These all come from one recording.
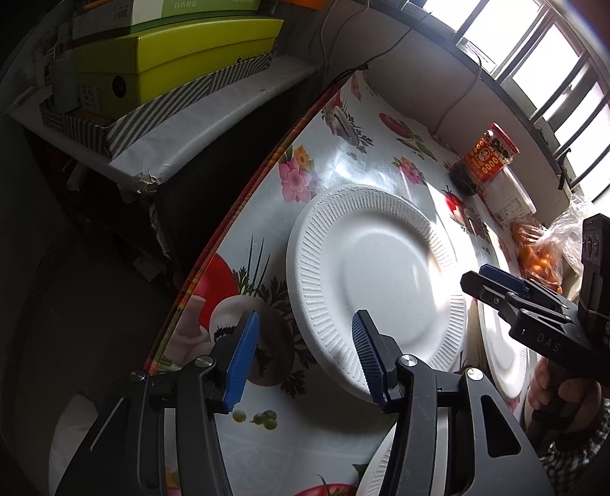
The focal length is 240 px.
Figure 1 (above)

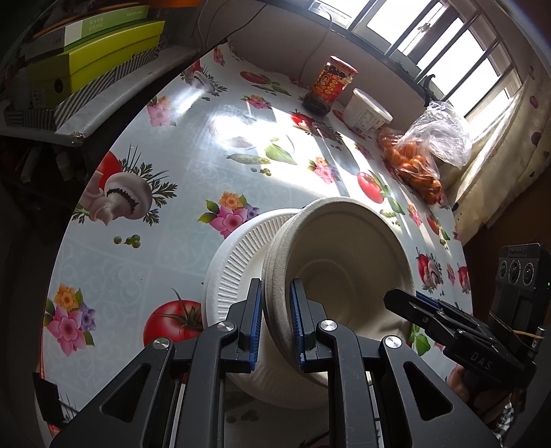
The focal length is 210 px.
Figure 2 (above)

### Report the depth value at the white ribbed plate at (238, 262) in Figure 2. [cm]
15.4 cm.

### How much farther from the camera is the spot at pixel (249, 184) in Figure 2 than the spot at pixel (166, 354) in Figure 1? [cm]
13.2 cm.

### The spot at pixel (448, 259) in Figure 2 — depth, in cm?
38.5 cm.

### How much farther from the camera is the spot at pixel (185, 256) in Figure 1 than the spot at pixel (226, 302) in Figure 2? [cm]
23.2 cm.

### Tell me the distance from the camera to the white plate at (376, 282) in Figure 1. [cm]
16.9 cm.

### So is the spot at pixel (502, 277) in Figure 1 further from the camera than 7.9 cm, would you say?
Yes.

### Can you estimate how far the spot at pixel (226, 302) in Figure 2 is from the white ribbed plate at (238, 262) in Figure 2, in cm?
3.3 cm.

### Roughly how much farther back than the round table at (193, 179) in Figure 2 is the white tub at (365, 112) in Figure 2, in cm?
19.3 cm.

